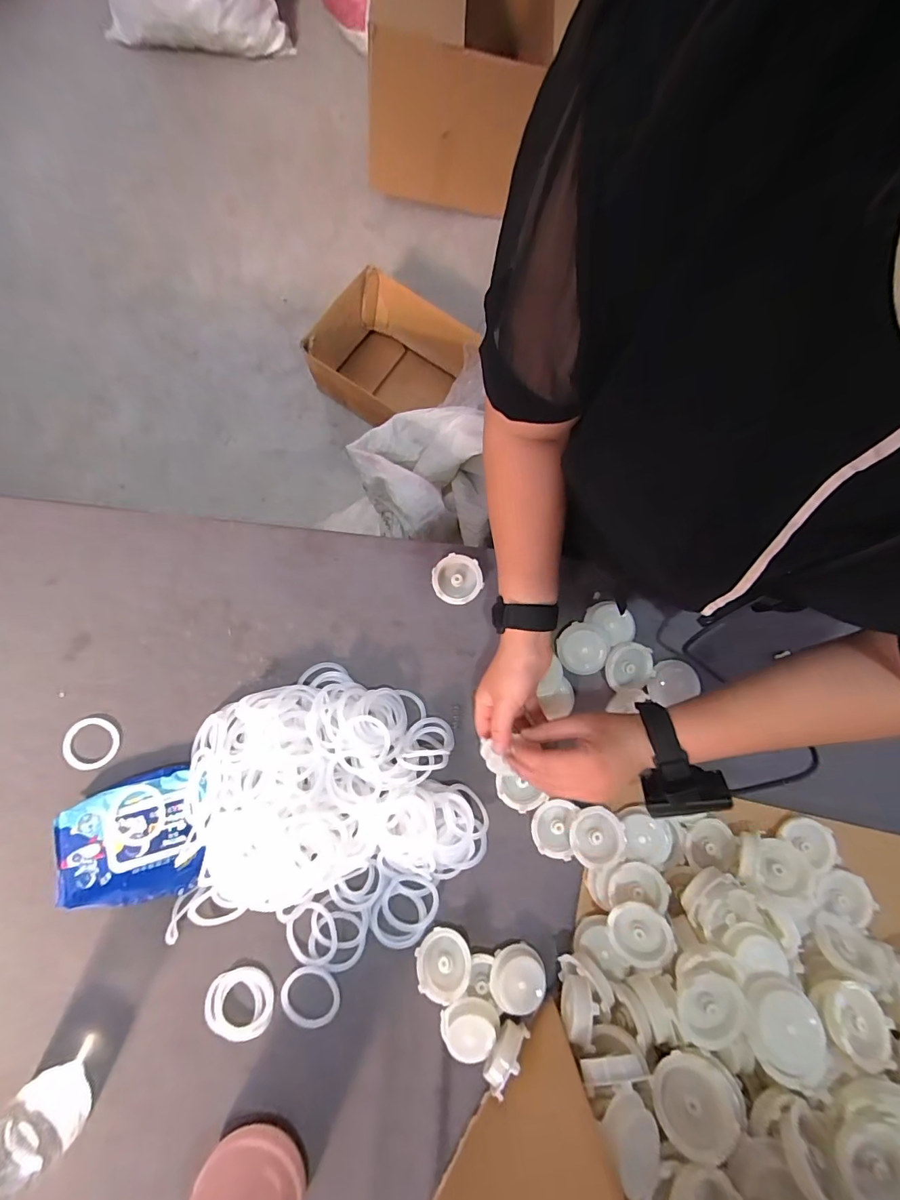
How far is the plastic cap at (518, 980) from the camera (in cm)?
46.3
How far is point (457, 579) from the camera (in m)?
0.534
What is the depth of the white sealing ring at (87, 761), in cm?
51.2
